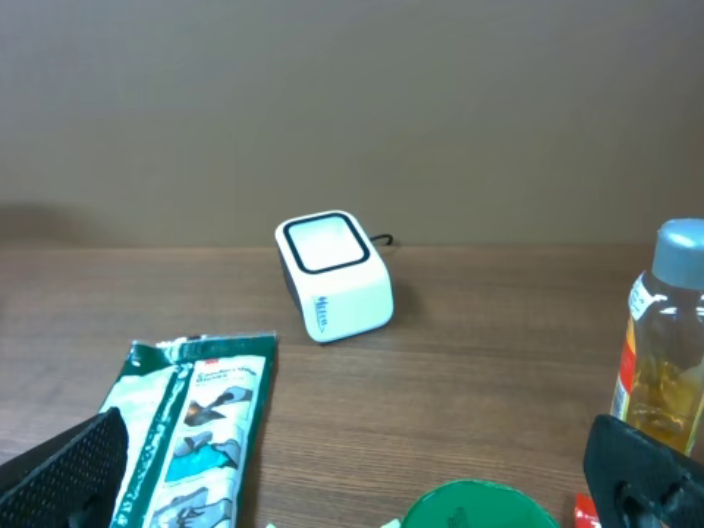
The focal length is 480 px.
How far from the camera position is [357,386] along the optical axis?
1.289ft

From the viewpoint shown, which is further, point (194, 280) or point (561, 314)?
point (194, 280)

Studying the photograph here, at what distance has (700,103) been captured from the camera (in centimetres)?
49.4

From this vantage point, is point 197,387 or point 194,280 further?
point 194,280

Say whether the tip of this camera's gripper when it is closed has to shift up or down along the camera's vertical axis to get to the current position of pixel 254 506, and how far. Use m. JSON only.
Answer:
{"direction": "down", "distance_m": 0.118}

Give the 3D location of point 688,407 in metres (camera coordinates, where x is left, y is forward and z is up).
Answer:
(-0.178, 0.247, -0.076)

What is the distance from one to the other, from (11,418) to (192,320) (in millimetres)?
179

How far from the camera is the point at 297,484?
0.311 metres

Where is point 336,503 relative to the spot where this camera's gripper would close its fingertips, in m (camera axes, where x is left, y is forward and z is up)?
(0.010, 0.199, -0.114)

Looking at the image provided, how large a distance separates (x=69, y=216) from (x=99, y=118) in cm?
18.1

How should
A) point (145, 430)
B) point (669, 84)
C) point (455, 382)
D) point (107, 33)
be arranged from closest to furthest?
point (145, 430) → point (455, 382) → point (669, 84) → point (107, 33)

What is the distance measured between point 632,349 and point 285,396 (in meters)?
0.255

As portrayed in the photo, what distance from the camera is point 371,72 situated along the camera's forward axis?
1.801 ft

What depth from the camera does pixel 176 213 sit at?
697mm

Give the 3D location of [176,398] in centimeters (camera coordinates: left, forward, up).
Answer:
(13.9, 37.9, -10.7)

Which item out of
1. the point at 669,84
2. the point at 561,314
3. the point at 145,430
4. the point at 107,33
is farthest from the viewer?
the point at 107,33

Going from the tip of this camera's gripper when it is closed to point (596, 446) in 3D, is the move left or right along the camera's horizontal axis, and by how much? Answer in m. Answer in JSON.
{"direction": "right", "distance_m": 0.046}

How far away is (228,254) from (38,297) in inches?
9.52

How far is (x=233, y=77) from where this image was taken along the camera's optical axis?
0.586 meters

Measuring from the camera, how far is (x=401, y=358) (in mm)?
420

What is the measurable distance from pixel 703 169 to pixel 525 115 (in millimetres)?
206

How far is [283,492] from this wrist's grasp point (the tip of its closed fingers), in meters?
0.243

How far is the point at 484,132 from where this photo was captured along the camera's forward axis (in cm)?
55.5

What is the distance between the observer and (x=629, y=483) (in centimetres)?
7.9

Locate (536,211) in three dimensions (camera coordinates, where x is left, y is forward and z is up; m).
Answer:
(-0.229, 0.587, 0.065)

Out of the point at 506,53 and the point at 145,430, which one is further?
the point at 506,53

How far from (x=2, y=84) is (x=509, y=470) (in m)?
0.784
